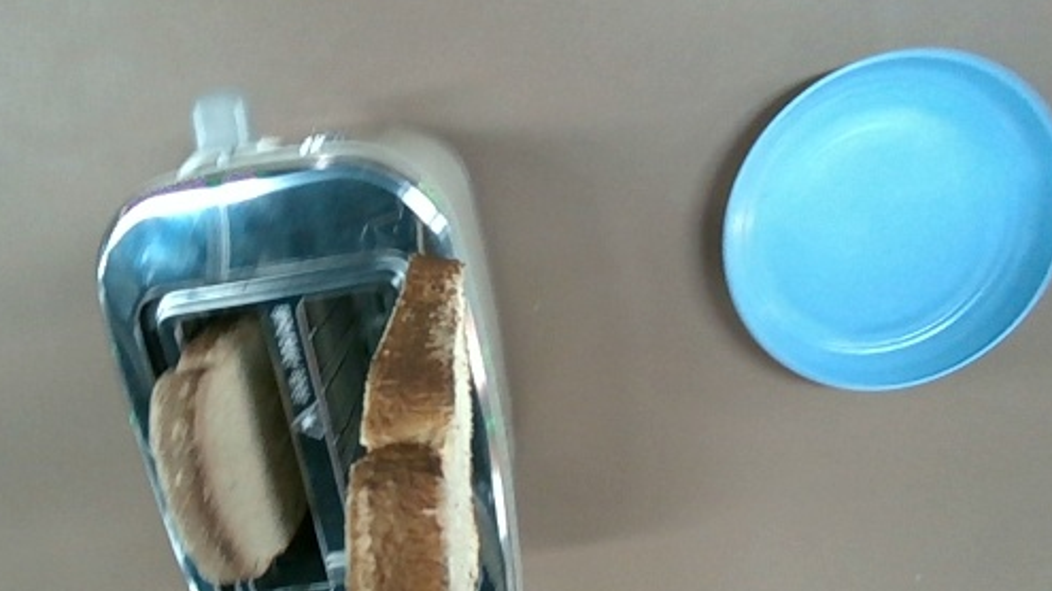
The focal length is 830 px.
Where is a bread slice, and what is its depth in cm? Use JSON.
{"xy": [222, 445], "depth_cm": 32.1}
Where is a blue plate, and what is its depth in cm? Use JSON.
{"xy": [897, 211], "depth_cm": 48.8}
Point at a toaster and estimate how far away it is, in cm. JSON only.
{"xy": [298, 237], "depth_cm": 32.1}
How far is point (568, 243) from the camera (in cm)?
50.7
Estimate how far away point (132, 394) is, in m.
0.345
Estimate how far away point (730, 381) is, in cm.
53.2
